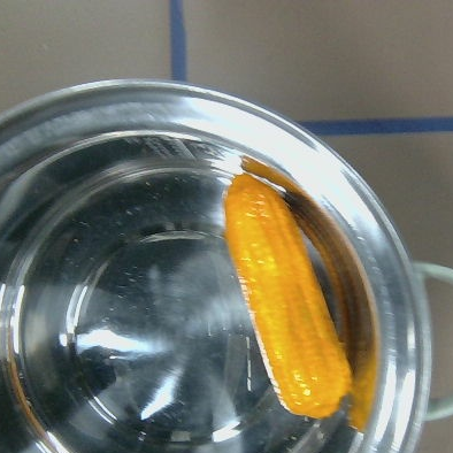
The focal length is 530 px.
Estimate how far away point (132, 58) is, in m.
0.344
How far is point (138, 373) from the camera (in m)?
0.329
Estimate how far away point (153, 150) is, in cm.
25.8
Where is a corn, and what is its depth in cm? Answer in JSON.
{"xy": [305, 361], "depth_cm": 26.4}
